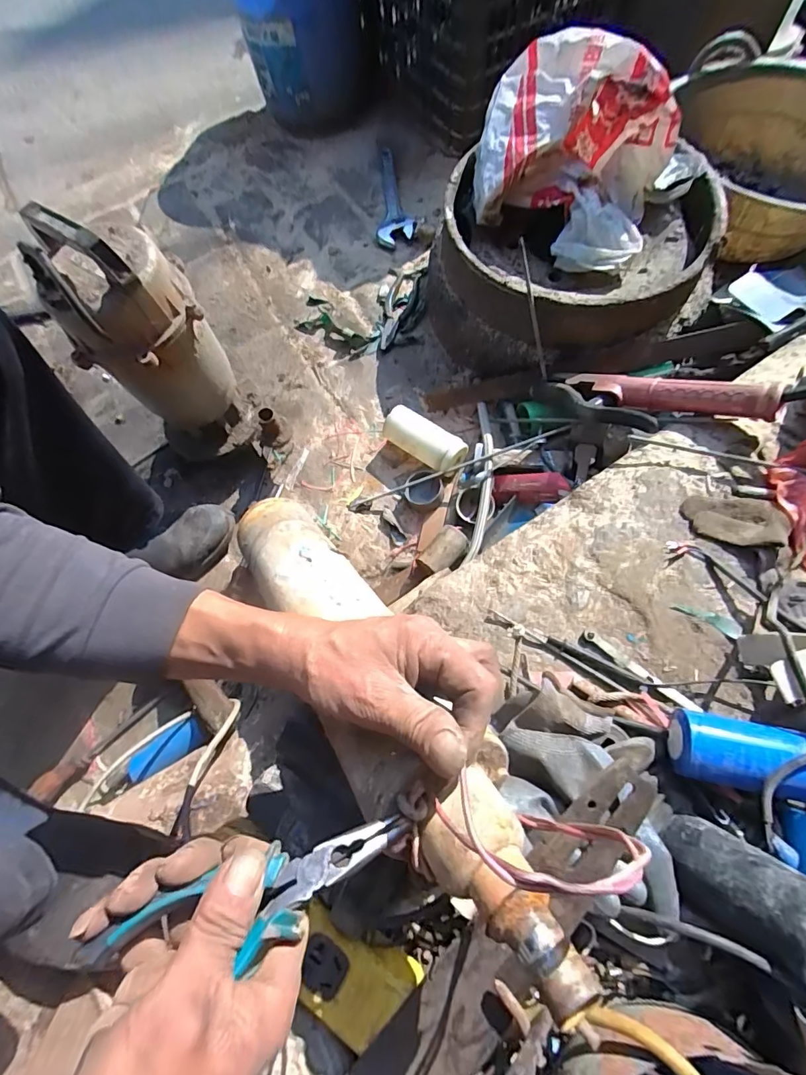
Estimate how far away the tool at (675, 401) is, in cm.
56.5
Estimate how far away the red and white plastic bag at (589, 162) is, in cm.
64.4
